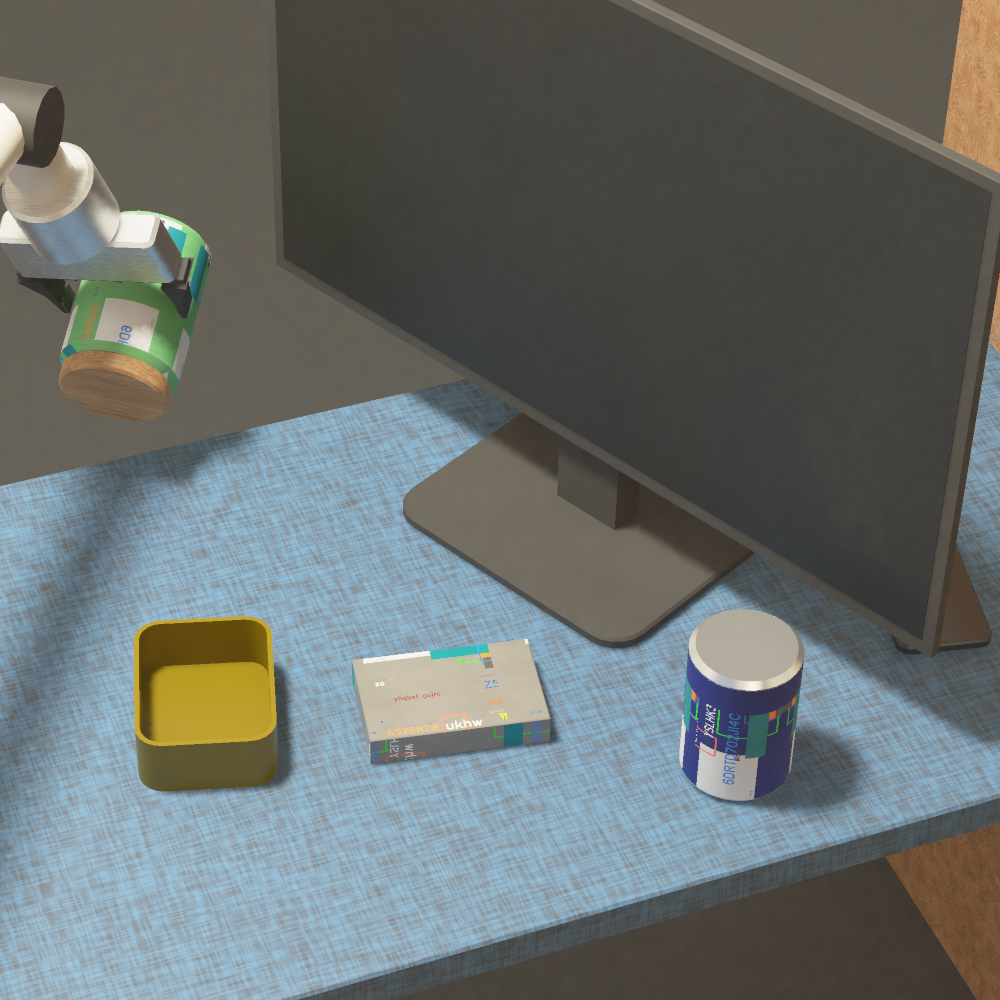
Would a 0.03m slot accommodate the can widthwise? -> no
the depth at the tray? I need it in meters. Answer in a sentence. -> The camera is separated from the tray by 2.03m.
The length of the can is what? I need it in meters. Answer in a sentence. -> The length of the can is about 0.13m.
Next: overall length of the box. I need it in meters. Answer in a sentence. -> The real-world length of the box comes to approximately 0.12m.
